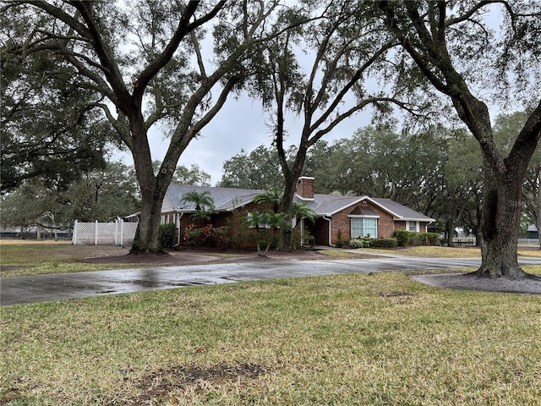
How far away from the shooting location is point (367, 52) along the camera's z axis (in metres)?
15.8

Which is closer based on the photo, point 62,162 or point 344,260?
point 344,260

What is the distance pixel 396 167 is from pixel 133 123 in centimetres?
2939

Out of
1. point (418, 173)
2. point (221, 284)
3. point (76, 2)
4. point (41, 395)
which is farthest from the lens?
point (418, 173)

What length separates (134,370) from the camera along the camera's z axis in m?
3.60

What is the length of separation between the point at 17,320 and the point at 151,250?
1095 cm

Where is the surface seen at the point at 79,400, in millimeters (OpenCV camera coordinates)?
(-1457, 1502, 3014)

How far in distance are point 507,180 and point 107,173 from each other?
42.2 metres

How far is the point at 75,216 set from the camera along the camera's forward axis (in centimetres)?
4141

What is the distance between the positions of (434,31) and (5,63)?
45.8ft

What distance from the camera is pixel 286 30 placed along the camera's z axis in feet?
54.6

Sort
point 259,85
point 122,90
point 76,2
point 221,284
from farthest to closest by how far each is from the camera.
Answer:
point 259,85 > point 122,90 > point 76,2 > point 221,284

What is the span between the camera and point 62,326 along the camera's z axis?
507cm

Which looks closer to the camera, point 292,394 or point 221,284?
point 292,394

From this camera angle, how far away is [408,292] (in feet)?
25.9

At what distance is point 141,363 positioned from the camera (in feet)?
12.4

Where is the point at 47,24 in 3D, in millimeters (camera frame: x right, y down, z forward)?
(-8649, -6942, 15375)

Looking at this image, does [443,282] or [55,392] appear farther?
[443,282]

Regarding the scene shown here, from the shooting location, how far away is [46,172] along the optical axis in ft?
72.3

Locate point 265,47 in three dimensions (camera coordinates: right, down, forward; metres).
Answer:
(-0.20, -6.65, 16.98)

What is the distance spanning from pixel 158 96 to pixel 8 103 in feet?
20.9

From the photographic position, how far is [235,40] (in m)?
17.0

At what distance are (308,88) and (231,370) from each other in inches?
688
